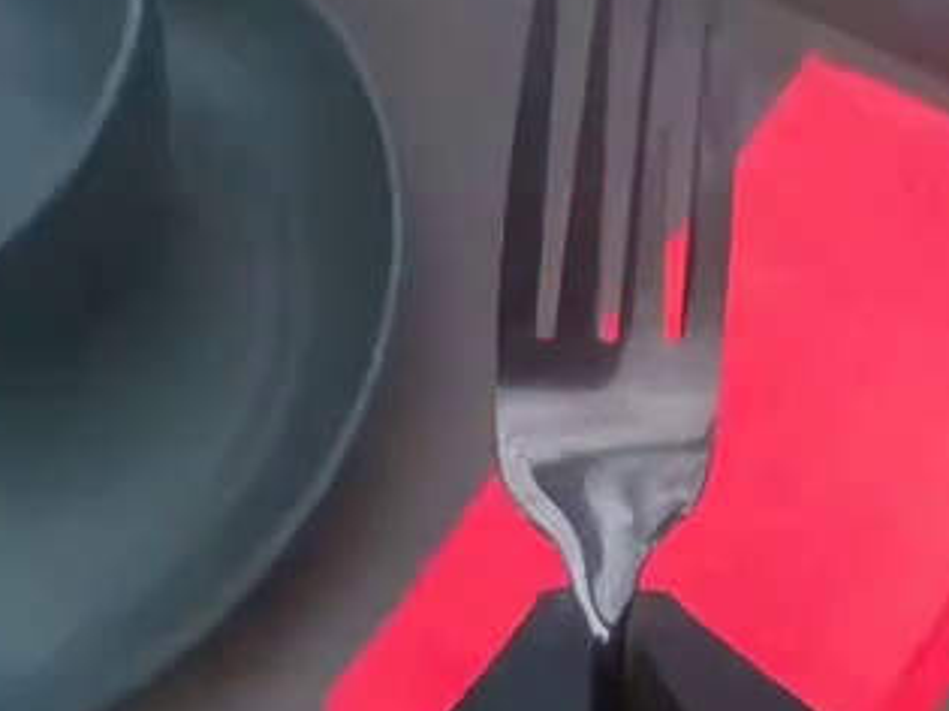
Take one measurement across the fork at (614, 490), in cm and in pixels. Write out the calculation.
True span ≈ 2.0 cm
Opposite edges: (506, 483), (696, 496)
Apparent span = √((696 − 506)² + (496 − 483)²) = 190 px
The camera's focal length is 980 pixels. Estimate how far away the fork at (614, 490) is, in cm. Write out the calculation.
Depth = focal length × true span ÷ apparent span = 980 × 2.0 ÷ 190 = 10.3 cm
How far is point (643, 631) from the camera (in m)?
0.094
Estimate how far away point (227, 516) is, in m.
0.247
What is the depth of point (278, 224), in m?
0.269
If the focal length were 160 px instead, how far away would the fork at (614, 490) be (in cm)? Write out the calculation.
Depth = focal length × true span ÷ apparent span = 160 × 2.0 ÷ 190 = 1.7 cm
